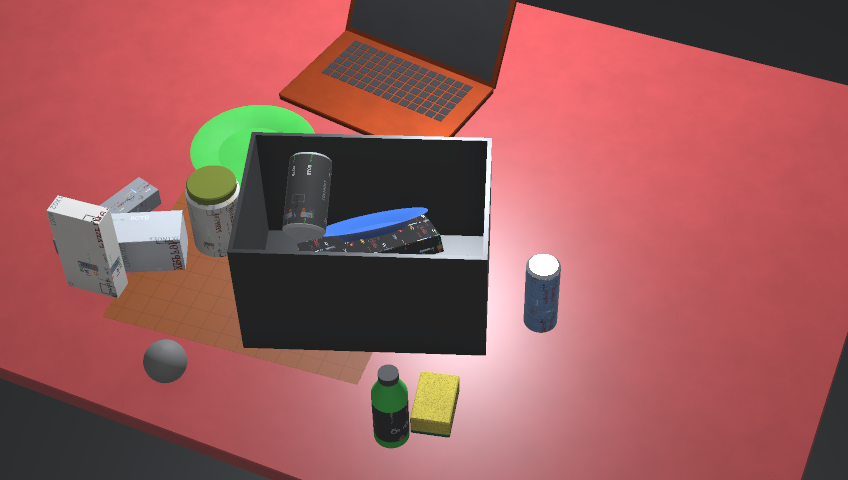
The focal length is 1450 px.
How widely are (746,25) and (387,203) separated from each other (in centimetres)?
205.1

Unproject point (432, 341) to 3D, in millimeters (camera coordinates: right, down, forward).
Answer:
(13, 157, 2242)

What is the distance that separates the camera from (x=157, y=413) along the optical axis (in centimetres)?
219.6

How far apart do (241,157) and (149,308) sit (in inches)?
14.44

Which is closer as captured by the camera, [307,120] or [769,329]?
[769,329]

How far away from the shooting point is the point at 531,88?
269.3cm

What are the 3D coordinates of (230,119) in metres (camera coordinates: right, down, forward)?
(-0.350, -0.218, 2.631)

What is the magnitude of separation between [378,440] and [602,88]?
88.8cm

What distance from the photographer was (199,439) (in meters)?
2.161

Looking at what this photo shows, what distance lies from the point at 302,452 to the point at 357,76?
2.752 ft

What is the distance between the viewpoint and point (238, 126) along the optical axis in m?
2.625

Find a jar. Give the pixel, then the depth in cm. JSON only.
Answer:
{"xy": [212, 208], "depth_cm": 232.5}

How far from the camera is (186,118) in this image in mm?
2654

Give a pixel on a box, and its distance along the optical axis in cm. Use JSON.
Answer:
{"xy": [87, 246], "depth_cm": 228.0}

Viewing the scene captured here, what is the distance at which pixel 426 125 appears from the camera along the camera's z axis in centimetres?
261.1

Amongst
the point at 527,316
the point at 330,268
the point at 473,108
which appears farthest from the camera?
the point at 473,108

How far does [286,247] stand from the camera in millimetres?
2423

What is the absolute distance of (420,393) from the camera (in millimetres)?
2167

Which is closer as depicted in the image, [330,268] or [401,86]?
[330,268]
